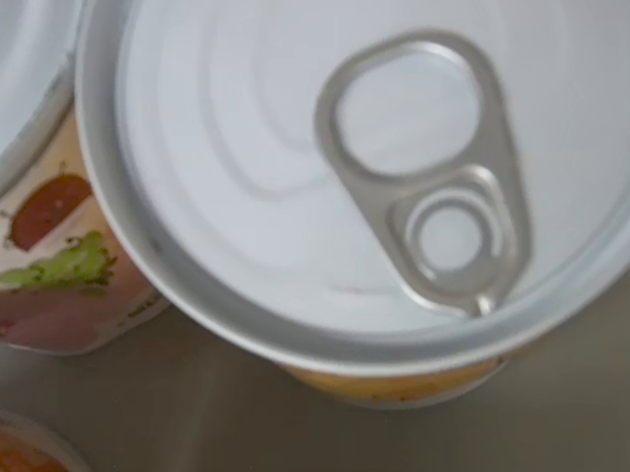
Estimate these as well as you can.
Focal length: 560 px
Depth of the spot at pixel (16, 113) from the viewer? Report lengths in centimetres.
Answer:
7.6cm
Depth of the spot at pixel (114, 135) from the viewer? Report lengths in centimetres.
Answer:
7.4cm
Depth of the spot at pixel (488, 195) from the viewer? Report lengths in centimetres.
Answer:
6.4cm
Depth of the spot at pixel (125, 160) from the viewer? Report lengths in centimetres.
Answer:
7.3cm
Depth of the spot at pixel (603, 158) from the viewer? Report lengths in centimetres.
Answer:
6.3cm
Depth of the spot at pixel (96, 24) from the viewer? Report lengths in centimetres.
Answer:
7.8cm
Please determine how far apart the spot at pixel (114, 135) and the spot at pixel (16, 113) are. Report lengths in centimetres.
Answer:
1.3cm
